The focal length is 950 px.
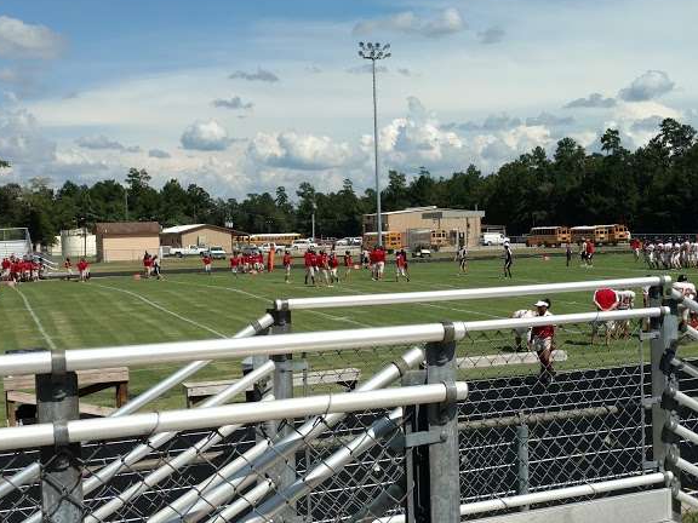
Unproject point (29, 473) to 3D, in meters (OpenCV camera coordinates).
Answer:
(-0.88, 0.59, 2.68)

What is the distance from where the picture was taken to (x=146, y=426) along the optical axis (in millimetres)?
2192

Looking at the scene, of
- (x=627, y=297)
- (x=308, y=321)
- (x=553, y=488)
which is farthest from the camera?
(x=308, y=321)

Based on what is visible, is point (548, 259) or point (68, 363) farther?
point (548, 259)

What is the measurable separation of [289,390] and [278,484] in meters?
0.63

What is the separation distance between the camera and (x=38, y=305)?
105 ft

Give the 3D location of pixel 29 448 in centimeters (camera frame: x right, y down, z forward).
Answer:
(-69, 41, 211)

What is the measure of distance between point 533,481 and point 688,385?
19.2 ft

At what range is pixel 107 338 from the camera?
74.5ft

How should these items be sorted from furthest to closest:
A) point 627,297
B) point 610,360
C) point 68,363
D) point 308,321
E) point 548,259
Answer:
point 548,259 → point 308,321 → point 627,297 → point 610,360 → point 68,363

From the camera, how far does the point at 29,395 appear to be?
1168cm

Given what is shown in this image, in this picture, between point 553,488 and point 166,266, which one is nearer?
point 553,488

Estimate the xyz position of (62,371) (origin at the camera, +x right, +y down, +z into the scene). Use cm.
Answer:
(-66, 25, 223)

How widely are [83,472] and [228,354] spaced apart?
47cm

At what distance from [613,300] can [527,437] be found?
965 centimetres

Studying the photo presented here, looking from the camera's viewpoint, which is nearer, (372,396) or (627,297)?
(372,396)

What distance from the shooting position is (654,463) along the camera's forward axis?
5301 millimetres

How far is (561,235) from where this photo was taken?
7893 cm

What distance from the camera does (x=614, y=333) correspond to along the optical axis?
16955mm

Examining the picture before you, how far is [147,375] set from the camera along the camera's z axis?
17.5 meters

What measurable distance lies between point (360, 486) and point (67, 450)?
1.08 meters

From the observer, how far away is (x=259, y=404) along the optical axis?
2.32 metres

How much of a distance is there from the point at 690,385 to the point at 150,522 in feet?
40.3
